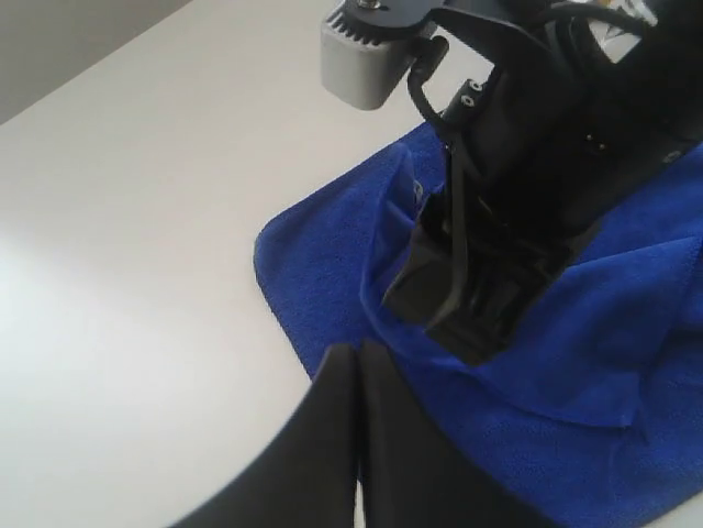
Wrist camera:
(1) How far does the surface at (232, 242) lie from the point of view of this shot? Measure in centimeters.
Solution: 43.8 centimeters
(2) Depth reading at the surface at (38, 348)? Measure in centimeters.
Solution: 44.7 centimeters
(3) In terms of distance from the camera, does the surface at (575, 77) exceed the surface at (91, 102)? True or false?
Solution: false
(4) the surface at (519, 356) vs the surface at (220, 508), which is further away
Solution: the surface at (519, 356)
